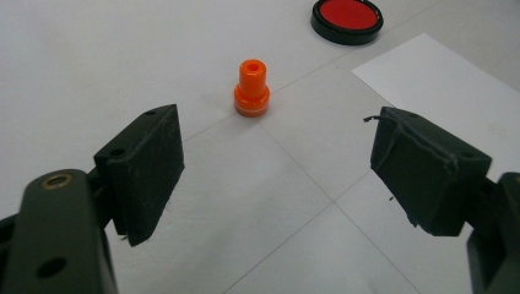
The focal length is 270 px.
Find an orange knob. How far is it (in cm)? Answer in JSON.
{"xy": [252, 90], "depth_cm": 17.9}
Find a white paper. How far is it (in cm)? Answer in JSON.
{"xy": [428, 82], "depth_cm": 22.6}
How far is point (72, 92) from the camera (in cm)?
19.9
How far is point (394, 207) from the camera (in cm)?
16.3
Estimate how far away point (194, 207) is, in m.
0.156
